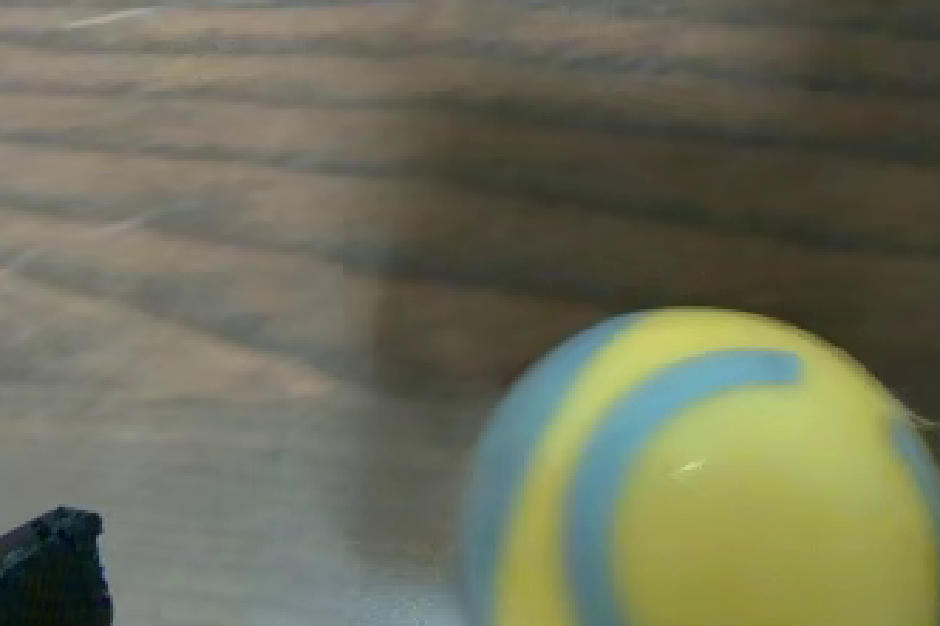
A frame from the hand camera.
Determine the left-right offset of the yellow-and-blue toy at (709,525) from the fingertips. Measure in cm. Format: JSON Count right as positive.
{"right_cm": 1.8}
